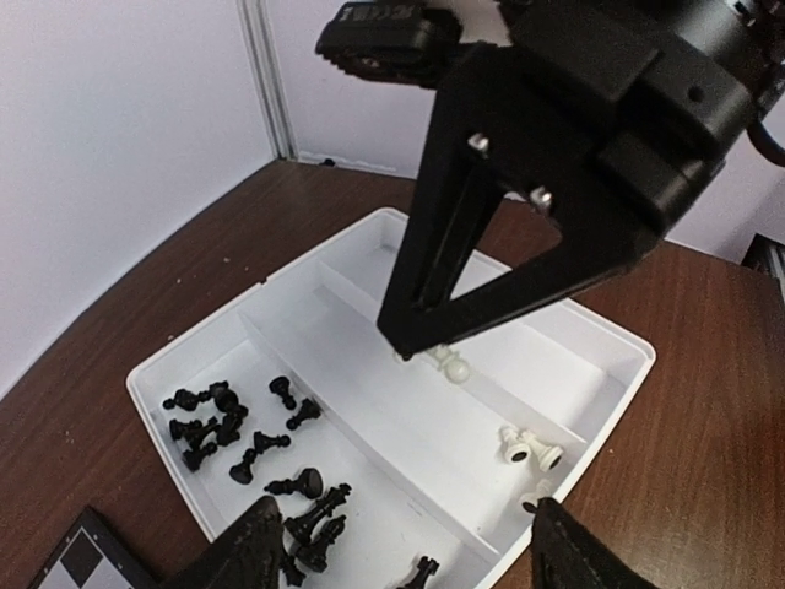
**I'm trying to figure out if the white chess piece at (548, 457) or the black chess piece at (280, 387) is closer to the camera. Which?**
white chess piece

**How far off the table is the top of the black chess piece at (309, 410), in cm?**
1.5

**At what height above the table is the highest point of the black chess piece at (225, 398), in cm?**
1.9

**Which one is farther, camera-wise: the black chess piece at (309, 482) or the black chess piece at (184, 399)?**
black chess piece at (184, 399)

